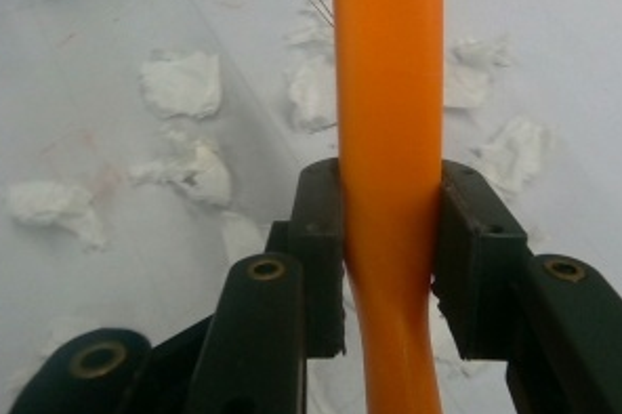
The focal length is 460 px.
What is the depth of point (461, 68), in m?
0.285
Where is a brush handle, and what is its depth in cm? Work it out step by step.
Location: (389, 99)
Edges: (341, 172), (440, 172)
Apparent span = 440 - 341 = 99 px
Physical span ≈ 2.0 cm
Distance from the camera = focal length × physical span / apparent span = 460 × 2.0 / 99 = 9.3 cm
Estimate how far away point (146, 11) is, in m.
0.299
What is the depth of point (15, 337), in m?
0.199
